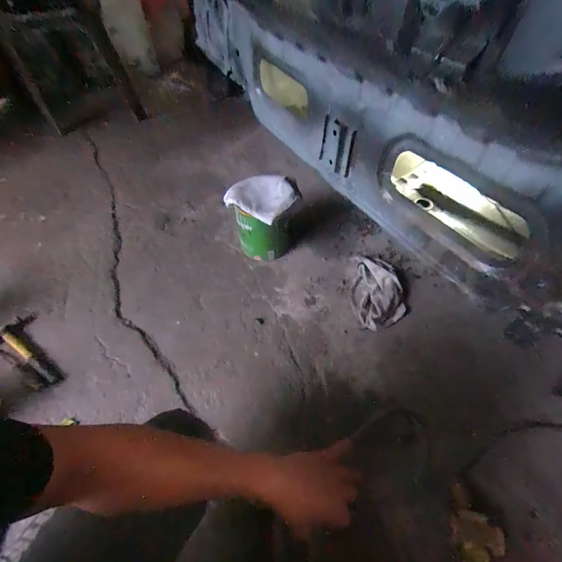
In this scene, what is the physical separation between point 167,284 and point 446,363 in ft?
2.65

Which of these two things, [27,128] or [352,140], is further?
[27,128]

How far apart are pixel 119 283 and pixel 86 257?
0.20 meters

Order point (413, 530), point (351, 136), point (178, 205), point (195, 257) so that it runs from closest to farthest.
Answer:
1. point (351, 136)
2. point (413, 530)
3. point (195, 257)
4. point (178, 205)

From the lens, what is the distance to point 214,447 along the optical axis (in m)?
0.36

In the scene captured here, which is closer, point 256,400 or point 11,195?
point 256,400

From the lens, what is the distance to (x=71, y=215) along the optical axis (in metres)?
1.06

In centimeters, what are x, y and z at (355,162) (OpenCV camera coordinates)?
(12.8, -20.1, 48.6)

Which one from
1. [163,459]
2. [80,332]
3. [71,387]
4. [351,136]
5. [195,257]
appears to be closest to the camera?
[163,459]

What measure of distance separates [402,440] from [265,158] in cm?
111.5

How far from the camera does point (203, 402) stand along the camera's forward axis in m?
0.69

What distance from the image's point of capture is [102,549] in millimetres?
355

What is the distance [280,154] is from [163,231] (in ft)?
1.95

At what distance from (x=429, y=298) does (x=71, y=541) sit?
89.9 centimetres

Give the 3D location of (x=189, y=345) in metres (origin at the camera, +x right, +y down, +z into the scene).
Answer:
(-0.243, 0.172, 0.759)

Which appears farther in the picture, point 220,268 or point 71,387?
point 220,268

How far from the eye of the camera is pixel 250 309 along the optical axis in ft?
2.65

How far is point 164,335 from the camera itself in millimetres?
776

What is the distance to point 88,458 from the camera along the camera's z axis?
1.049 ft

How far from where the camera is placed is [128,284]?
2.862 feet

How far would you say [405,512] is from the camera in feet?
1.82

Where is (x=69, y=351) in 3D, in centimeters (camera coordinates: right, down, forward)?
(-55.8, 18.7, 75.4)

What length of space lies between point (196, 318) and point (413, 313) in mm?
627
